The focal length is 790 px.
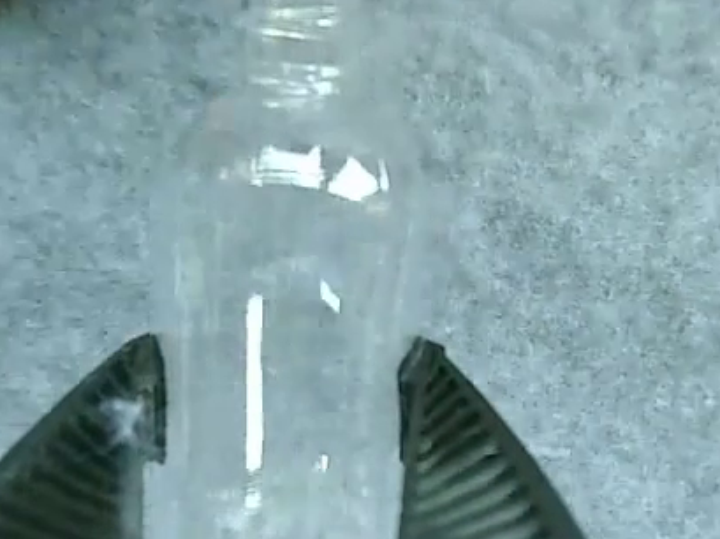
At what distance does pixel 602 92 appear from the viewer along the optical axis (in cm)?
22.3

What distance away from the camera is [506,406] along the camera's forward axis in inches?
9.09

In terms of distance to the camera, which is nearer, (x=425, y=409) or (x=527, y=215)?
(x=425, y=409)

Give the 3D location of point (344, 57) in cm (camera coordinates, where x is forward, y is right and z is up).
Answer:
(20.5, -0.4, 5.6)

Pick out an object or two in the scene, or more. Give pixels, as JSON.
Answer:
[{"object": "clear bottle", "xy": [293, 196]}]

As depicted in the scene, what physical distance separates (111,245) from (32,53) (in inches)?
2.01

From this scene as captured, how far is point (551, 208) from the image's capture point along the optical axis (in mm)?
224

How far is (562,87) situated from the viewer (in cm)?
22.0

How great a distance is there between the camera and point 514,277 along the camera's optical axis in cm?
22.5

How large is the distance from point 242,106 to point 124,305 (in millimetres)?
59

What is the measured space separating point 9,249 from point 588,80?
6.32 inches

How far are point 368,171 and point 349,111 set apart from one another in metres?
0.016

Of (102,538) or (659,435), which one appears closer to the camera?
(102,538)

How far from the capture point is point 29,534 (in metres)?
0.084

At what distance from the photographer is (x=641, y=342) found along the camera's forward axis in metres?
0.235

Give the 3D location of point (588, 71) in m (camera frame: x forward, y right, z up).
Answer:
(0.222, 0.063, 0.055)

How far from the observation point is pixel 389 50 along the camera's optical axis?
208 millimetres

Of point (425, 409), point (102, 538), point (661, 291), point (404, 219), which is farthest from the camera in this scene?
point (661, 291)
